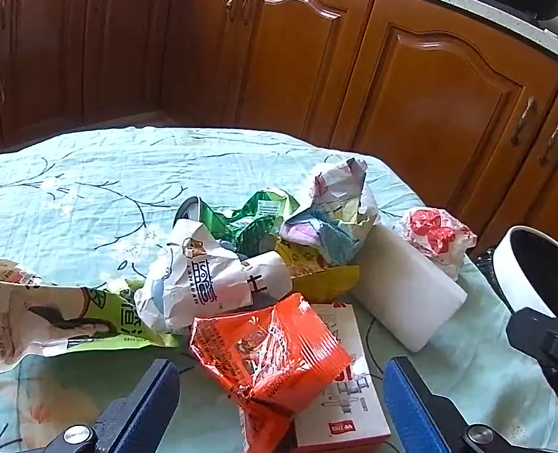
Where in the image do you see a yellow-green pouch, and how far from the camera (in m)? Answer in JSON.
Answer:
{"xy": [25, 318], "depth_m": 0.145}

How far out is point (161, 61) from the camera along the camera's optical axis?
1.379 meters

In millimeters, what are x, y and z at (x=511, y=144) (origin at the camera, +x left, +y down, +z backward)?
(-464, -179, -609)

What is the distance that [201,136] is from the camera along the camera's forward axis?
53.2 centimetres

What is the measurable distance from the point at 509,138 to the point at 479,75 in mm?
141

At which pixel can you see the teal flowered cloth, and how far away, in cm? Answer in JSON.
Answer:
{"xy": [60, 189], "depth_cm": 28.2}

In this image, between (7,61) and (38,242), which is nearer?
(38,242)

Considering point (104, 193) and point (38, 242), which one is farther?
point (104, 193)

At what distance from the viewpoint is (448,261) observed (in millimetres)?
271

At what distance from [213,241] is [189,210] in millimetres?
55

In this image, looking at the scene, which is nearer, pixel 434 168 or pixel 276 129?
pixel 434 168

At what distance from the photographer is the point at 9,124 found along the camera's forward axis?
104.3cm

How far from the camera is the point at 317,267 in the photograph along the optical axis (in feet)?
0.699

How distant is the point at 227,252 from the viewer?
6.88 inches

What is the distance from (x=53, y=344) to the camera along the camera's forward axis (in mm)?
140

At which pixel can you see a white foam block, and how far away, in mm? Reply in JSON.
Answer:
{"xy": [407, 289], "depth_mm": 214}

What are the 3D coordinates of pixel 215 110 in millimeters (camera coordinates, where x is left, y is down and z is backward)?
(226, -423, -1251)

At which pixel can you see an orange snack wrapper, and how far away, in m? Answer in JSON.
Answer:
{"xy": [266, 348], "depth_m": 0.143}

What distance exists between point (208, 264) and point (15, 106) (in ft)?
4.447

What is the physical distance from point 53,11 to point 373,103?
1.124 metres

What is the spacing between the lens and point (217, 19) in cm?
109.4

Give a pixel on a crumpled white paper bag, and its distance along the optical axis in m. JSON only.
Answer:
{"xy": [201, 283], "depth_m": 0.163}
